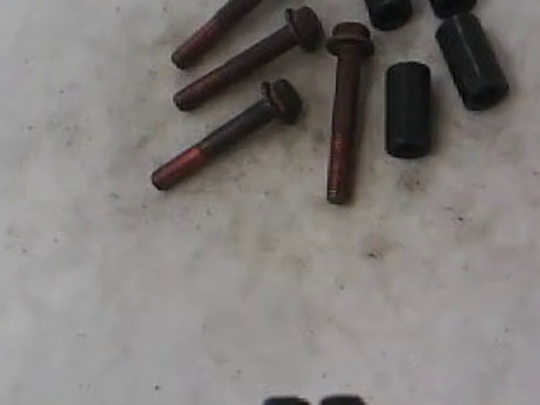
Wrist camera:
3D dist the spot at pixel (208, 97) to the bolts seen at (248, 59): 3 centimetres
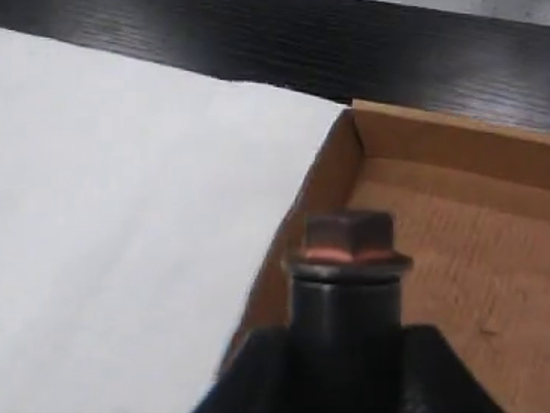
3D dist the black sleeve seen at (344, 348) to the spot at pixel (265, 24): 32 centimetres
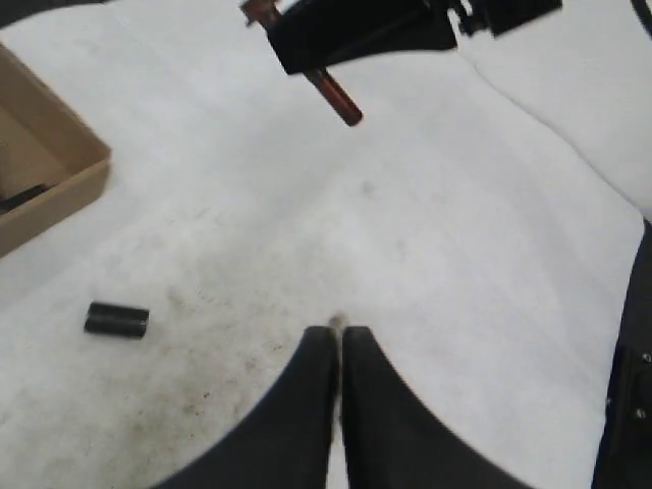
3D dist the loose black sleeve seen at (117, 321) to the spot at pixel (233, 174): 16 centimetres
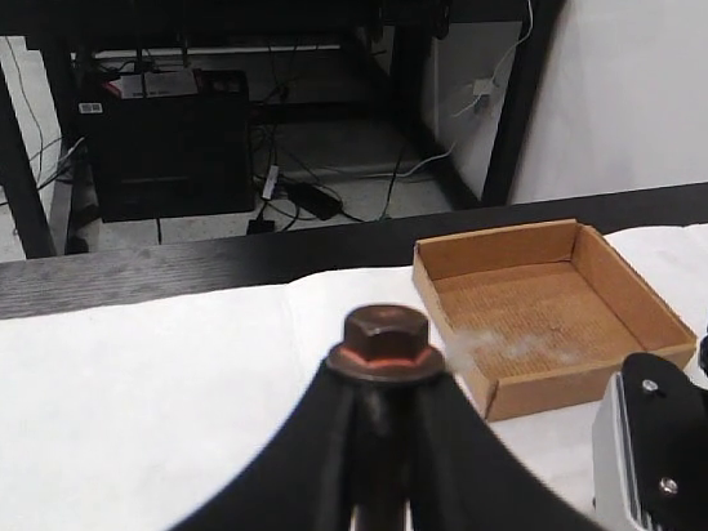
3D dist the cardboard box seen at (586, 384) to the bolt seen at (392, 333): 36 centimetres
